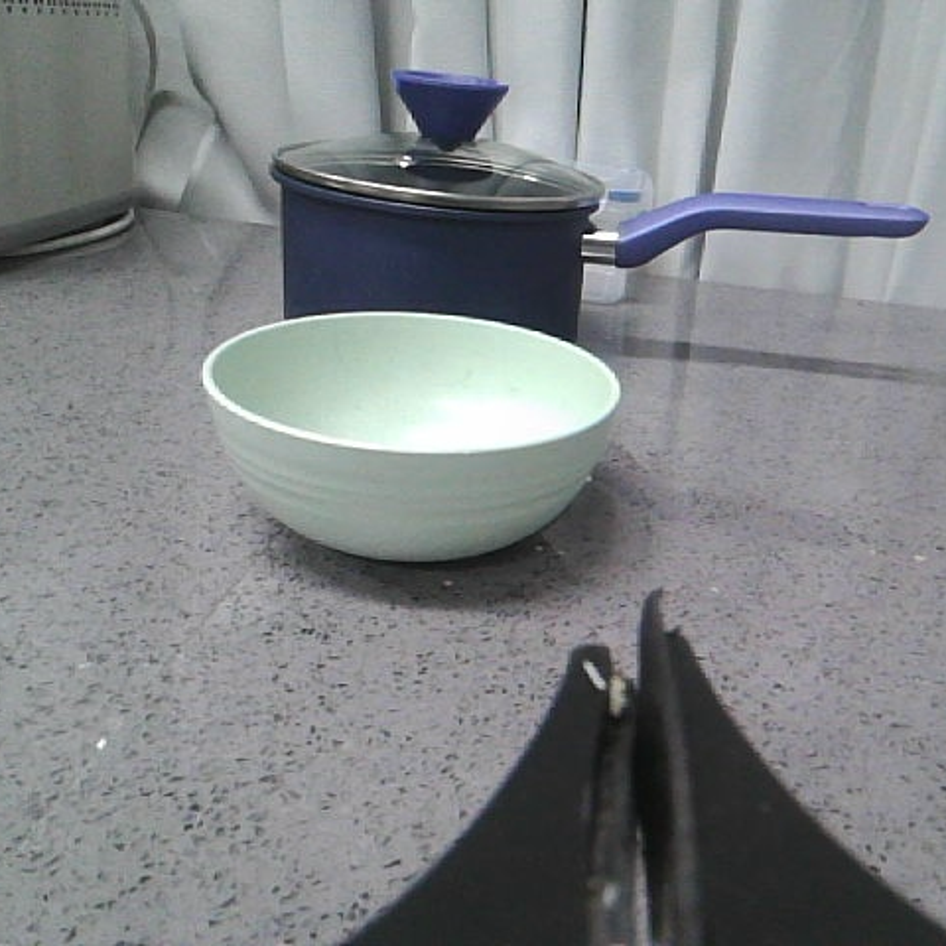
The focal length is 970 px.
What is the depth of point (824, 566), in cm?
34.7
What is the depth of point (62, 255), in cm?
61.3
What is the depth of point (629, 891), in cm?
9.2
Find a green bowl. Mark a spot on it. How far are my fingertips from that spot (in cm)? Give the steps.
Where the fingertips would meet: pixel (639, 716), depth ~ 11.7 cm
Green bowl: pixel (412, 430), depth ~ 38.3 cm
Forward = object depth - fingertip depth = 38.3 - 11.7 = 26.6 cm
Right of the fingertips ~ -8.3 cm
Down from the fingertips ~ -4.0 cm
Straight-line distance = sqrt(forward**2 + right**2 + down**2) = sqrt(26.6**2 + (-8.3)**2 + (-4.0)**2) = 28.2 cm
